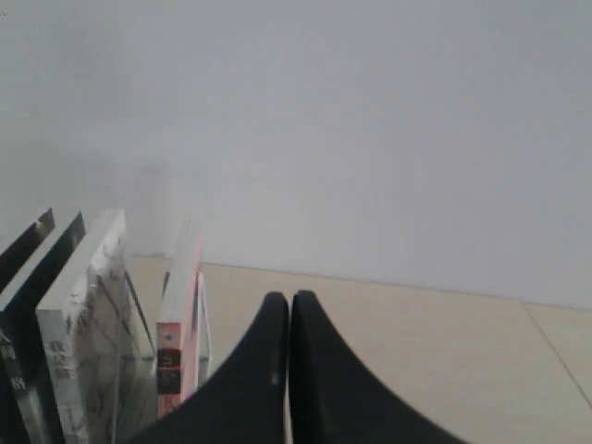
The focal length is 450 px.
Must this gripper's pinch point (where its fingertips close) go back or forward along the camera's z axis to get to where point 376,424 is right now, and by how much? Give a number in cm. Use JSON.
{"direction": "back", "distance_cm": 5.6}

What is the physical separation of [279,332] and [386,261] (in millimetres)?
647

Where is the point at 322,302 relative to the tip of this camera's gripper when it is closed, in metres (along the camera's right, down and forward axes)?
(0.042, 0.117, 0.561)

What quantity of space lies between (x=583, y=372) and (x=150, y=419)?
0.54m

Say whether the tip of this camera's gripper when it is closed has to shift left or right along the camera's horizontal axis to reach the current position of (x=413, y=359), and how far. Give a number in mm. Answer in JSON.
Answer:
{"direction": "right", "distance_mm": 154}

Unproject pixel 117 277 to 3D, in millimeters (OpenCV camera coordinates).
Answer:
(-161, 68, 415)

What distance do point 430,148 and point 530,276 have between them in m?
0.27

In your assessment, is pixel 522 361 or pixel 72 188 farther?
pixel 72 188

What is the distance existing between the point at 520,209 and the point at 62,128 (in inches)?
26.32

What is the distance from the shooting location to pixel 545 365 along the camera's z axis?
0.60 metres

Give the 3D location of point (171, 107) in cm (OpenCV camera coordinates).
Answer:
(-17.0, -13.2, 63.3)

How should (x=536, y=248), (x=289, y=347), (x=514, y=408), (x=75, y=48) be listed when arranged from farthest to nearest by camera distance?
(x=536, y=248) → (x=75, y=48) → (x=514, y=408) → (x=289, y=347)

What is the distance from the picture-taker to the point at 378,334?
0.63 meters

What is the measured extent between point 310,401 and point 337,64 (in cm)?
56.2

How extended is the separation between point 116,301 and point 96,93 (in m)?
0.34

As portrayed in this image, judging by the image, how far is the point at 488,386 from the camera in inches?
22.09

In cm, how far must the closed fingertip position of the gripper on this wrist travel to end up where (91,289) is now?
28.3

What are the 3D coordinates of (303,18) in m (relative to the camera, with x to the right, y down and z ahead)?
(0.011, -0.230, 0.571)

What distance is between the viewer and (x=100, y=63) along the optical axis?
24.09 inches

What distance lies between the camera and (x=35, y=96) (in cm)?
63.9

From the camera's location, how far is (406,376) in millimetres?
561

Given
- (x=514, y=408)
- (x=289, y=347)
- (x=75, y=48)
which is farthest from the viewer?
(x=75, y=48)

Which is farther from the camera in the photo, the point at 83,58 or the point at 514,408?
the point at 83,58

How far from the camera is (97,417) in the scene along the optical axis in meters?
0.38

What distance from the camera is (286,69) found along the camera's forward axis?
0.60 meters

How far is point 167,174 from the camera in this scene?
26.70 inches

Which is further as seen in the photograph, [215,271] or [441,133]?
[215,271]
